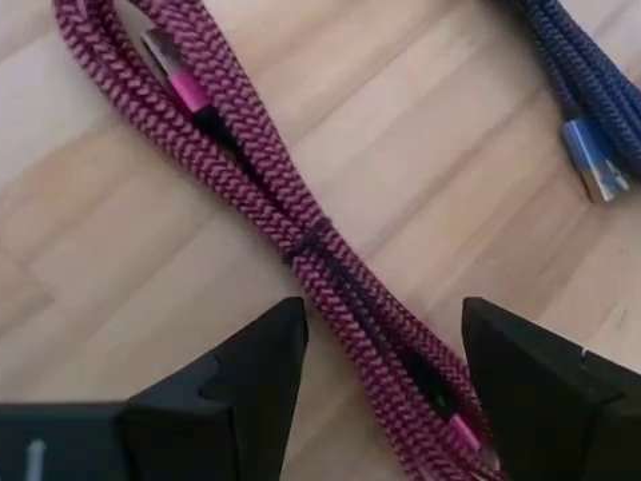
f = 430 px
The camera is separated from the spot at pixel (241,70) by 3.9 inches.
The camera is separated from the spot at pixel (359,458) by 4.1 inches.
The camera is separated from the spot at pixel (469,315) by 3.9 inches.
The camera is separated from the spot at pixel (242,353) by 3.0 inches.
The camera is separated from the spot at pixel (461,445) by 4.0 inches.
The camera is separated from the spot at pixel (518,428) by 3.0 inches.
